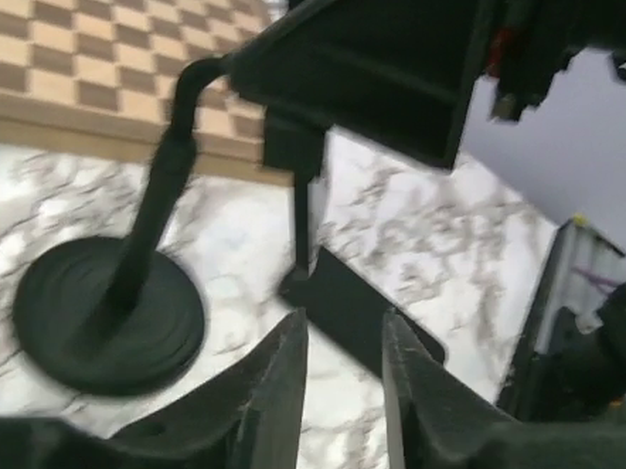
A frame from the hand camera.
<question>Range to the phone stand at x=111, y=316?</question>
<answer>342 mm</answer>
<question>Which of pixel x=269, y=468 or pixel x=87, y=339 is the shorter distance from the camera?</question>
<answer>Pixel x=269, y=468</answer>
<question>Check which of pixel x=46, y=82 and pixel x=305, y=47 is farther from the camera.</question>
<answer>Pixel x=46, y=82</answer>
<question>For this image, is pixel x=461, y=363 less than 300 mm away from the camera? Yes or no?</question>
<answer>No</answer>
